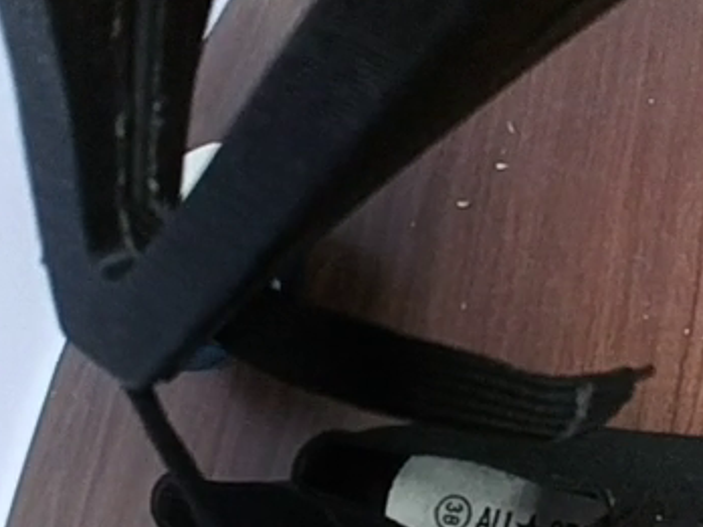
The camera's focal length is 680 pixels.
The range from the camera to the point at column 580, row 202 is 27 centimeters.
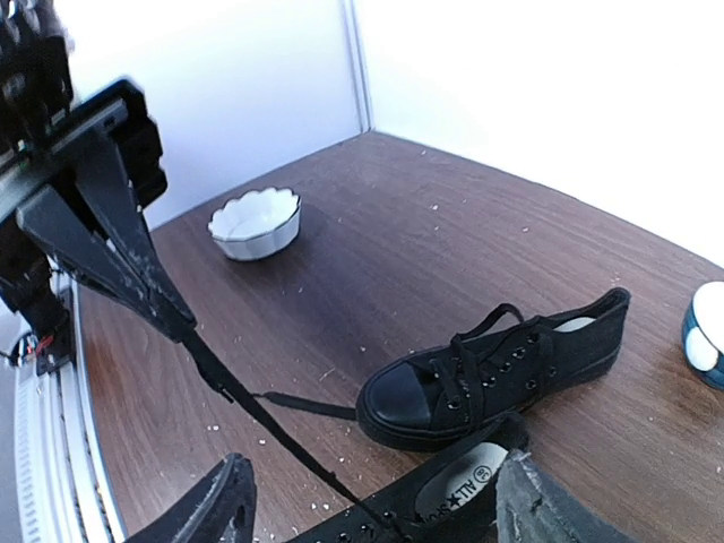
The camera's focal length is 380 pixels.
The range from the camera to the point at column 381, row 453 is 28 centimeters.
